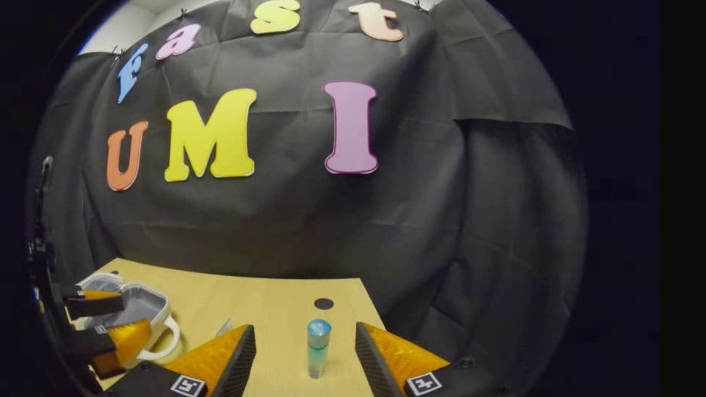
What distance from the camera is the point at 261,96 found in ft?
2.247

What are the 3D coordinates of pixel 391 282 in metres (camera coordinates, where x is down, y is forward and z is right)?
(0.345, 0.856, 0.157)

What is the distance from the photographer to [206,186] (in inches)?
27.41

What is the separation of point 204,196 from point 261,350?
57.7 cm

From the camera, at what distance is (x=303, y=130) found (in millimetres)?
714

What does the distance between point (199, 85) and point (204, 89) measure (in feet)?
0.123

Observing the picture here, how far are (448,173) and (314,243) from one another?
55.2 centimetres

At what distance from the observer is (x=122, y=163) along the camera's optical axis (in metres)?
0.614

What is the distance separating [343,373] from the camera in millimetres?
375

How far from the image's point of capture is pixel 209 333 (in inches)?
16.87

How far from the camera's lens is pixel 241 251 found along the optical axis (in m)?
0.744

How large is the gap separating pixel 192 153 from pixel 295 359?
765 millimetres

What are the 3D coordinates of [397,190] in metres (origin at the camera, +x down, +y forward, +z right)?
(-0.036, 0.807, 0.151)

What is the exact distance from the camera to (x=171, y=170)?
668mm
